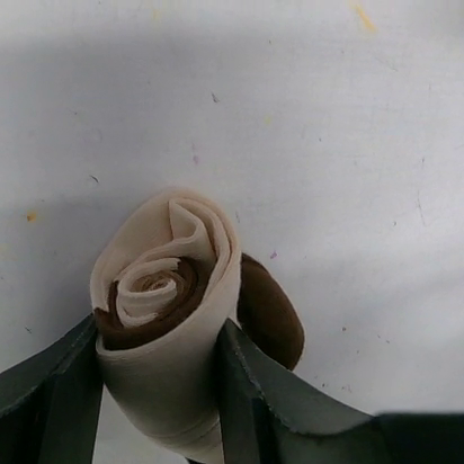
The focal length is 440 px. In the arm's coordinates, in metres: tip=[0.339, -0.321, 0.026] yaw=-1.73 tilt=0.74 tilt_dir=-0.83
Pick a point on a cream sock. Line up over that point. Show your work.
Cream sock: pixel (168, 297)
Where the gripper would land: (161, 325)
Offset right in the image ≈ -0.003 m
Offset up in the image ≈ 0.015 m
Image right, in the arm's axes = (cos(yaw), sin(yaw)) = (cos(-1.73), sin(-1.73)) = (-0.159, -0.987)
Image up, in the arm's axes = (-sin(yaw), cos(yaw)) = (0.987, -0.159)
Move = offset right × image right + offset up × image up = -0.003 × (-0.159, -0.987) + 0.015 × (0.987, -0.159) = (0.015, 0.001) m
Goal = tip + move = (0.339, -0.321) + (0.015, 0.001) = (0.354, -0.320) m
Length of the move = √(0.015² + 0.001²) = 0.015 m
Lined up before the move (within 0.02 m)? 0.015 < 0.02, so yes
